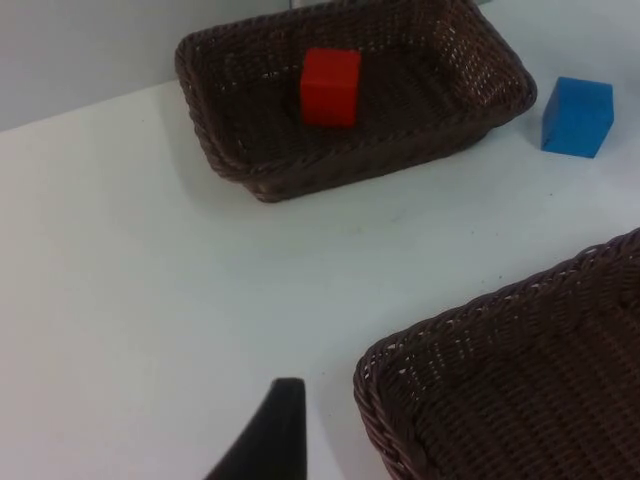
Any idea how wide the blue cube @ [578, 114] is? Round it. 6 cm.
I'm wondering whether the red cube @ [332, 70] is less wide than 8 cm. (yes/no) Yes.
